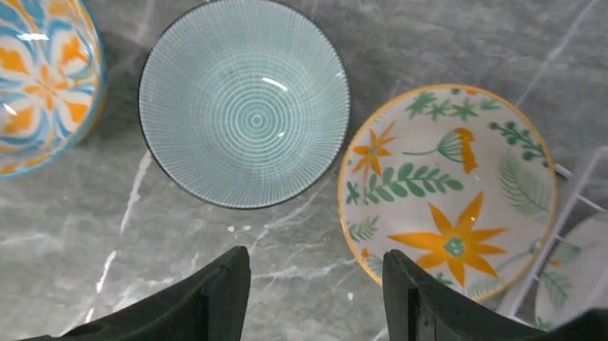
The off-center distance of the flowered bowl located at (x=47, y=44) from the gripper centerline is 18 cm left.
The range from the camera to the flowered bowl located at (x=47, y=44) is 26 cm.
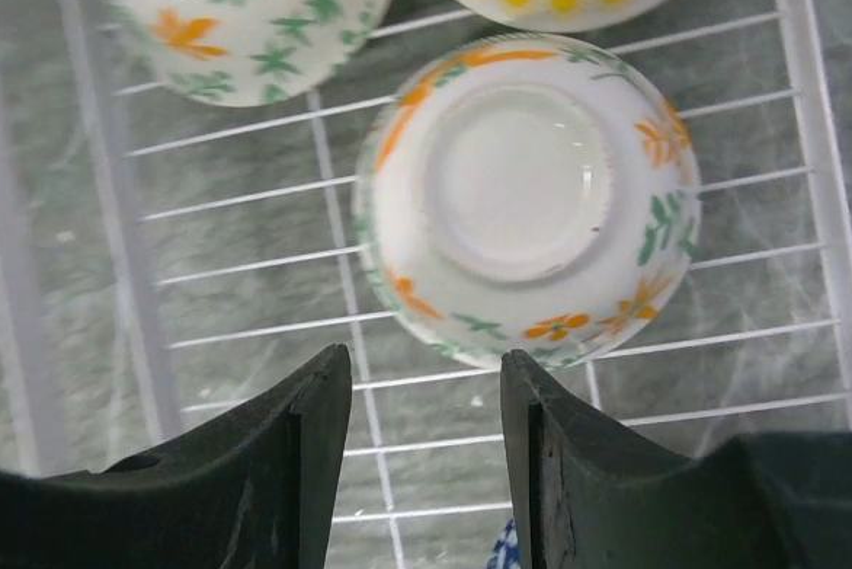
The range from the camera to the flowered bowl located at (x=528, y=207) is 16 cm.
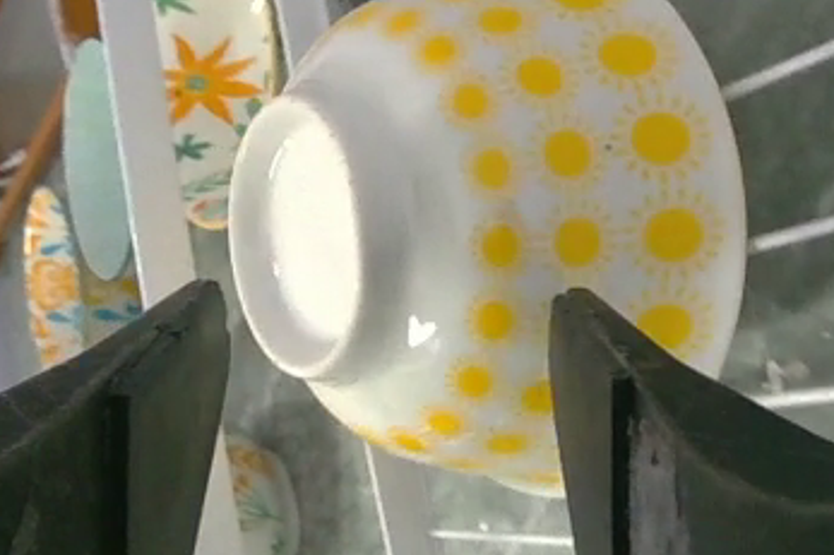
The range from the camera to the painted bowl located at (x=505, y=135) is 16 cm.
